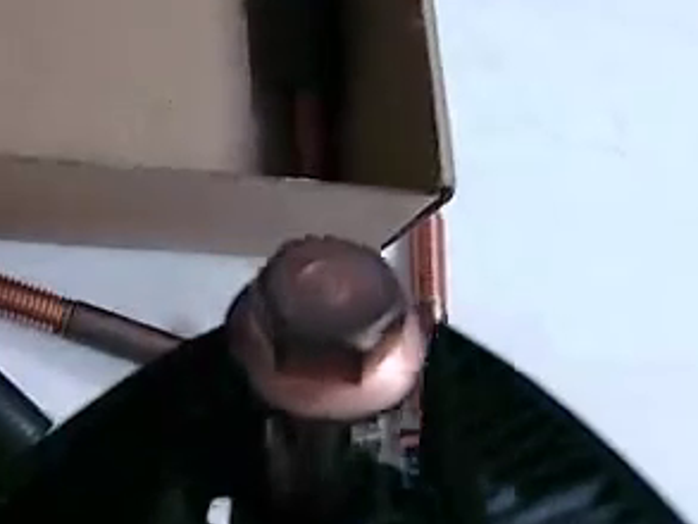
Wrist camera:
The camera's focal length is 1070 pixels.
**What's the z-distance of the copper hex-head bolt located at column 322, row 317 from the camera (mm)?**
I'd estimate 108 millimetres.

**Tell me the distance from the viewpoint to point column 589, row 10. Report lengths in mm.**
Roughly 370 millimetres from the viewpoint.

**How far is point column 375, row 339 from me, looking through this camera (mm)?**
Approximately 105 millimetres.

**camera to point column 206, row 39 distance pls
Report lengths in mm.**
That's 302 millimetres.

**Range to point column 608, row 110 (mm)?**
Close to 357 millimetres.

